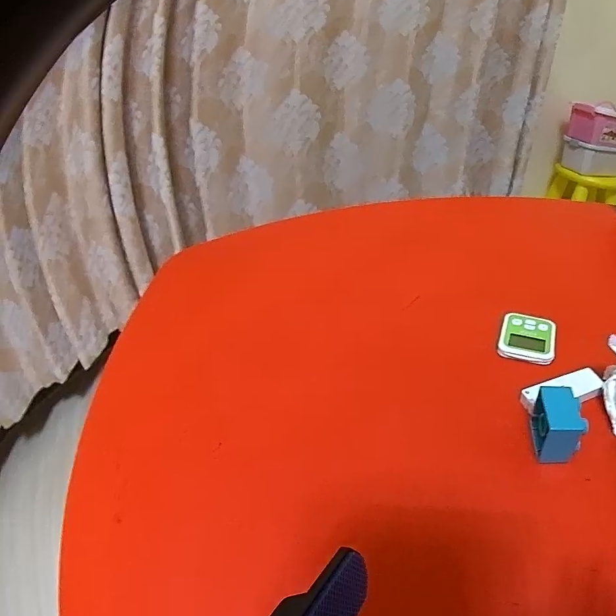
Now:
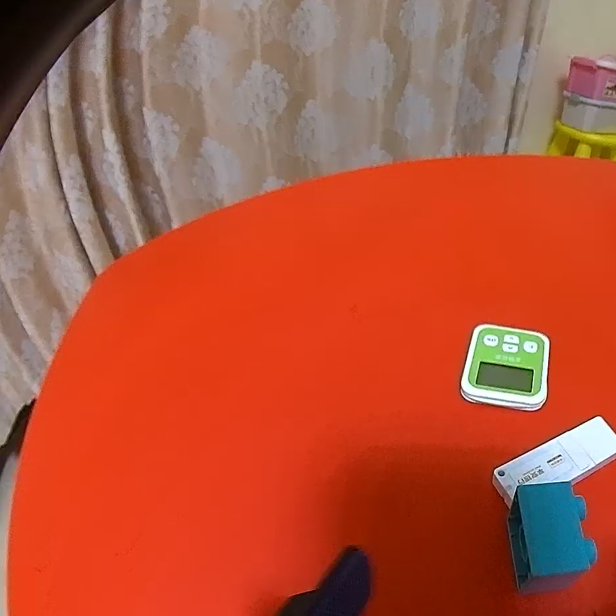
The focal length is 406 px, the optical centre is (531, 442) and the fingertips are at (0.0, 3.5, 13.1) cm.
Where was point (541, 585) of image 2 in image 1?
[554, 447]
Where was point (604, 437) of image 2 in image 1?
[593, 378]
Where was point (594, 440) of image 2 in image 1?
[586, 379]
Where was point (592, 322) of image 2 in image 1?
[585, 317]
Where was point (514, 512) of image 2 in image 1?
[536, 409]
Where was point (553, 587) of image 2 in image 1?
[563, 450]
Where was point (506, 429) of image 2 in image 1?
[527, 372]
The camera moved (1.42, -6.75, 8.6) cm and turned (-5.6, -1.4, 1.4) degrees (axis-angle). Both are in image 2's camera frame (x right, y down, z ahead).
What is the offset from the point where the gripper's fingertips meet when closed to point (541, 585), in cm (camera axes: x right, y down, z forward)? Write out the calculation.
Same point in image 1: (554, 447)
Lens distortion: small
Without the rotation = (554, 447) rotated by (5.6, 1.4, -1.4) degrees = (564, 407)
Shift in y = 407 - 585 = -178 px
Pixels from centre = 407 - 442 = -35 px
Depth = (focal length · move down - pixels from centre · move ahead) / shift = (406 · (-6.75) - (-35) · 8.6) / (-178) = (-2740.5 - (-301)) / (-178) = -2439.5 / (-178) = 13.7 cm
Right of the camera ≈ 0.3 cm
Down from the camera ≈ 5.0 cm
From the fingertips = (right, down, depth) - fingertips = (0.3, 5.0, 13.7) - (0.0, 3.5, 13.1) = (0.3, 1.5, 0.6) cm
Between the fingers? maybe
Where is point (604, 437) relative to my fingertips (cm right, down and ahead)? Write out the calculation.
Same point in image 1: (593, 378)
Lens distortion: small
Without the rotation = (593, 378) rotated by (5.6, 1.4, -1.4) degrees = (602, 335)
Shift in y = 335 - 437 = -102 px
Pixels from centre = 335 - 442 = -107 px
Depth = (focal length · move down - pixels from centre · move ahead) / shift = (406 · (-6.75) - (-107) · 8.6) / (-102) = (-2740.5 - (-920.2)) / (-102) = -1820.3 / (-102) = 17.8 cm
Right of the camera = (x - centre x) · depth / focal length = (604 - 531) · 17.8 / 406 = 3.2 cm
Down from the camera = (y - centre y) · depth / focal length = (437 - 442) · 17.8 / 406 = -0.2 cm
From the fingertips = (right, down, depth) - fingertips = (3.2, -0.2, 17.8) - (0.0, 3.5, 13.1) = (3.2, -3.7, 4.7) cm
Between the fingers? no
